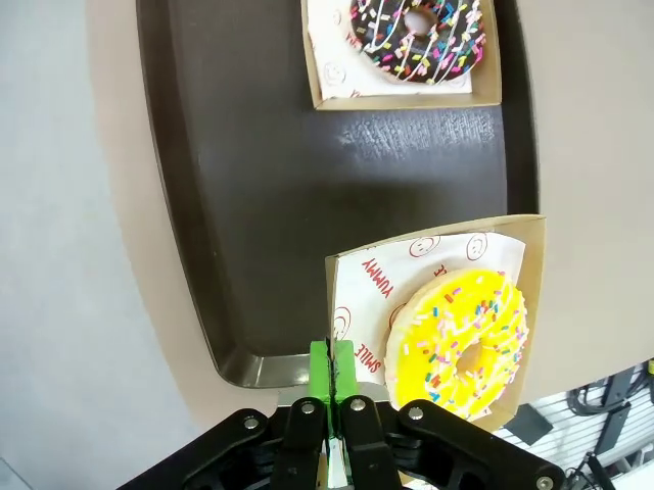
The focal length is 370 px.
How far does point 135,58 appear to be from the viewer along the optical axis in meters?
0.251

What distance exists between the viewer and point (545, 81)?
24.8cm

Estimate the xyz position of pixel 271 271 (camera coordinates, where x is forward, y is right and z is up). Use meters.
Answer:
(0.306, -0.046, -0.017)

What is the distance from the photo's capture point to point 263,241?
0.976 ft

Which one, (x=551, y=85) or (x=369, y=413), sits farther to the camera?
(x=551, y=85)

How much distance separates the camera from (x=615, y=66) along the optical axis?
0.771 ft

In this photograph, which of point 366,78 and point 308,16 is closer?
point 308,16

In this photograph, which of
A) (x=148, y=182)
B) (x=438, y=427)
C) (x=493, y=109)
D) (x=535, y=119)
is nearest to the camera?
(x=438, y=427)

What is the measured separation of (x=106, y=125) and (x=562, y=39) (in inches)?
15.79

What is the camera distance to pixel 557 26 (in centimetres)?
23.0

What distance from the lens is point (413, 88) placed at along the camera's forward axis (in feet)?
0.808

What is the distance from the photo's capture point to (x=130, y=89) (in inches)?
10.20

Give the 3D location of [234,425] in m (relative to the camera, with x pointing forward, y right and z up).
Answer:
(0.097, -0.027, -0.051)

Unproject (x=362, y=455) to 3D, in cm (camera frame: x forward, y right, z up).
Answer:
(8.7, 0.9, -5.4)

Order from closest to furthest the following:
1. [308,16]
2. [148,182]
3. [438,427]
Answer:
[438,427] → [308,16] → [148,182]

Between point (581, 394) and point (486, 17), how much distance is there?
0.644 meters

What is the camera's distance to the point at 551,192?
0.913 ft

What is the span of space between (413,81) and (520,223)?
0.382ft

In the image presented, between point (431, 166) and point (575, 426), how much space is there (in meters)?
0.675

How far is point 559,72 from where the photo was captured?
0.801 ft

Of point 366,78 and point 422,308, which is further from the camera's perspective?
point 366,78

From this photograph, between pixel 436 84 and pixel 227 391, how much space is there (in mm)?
342

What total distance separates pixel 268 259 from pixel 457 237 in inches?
6.90
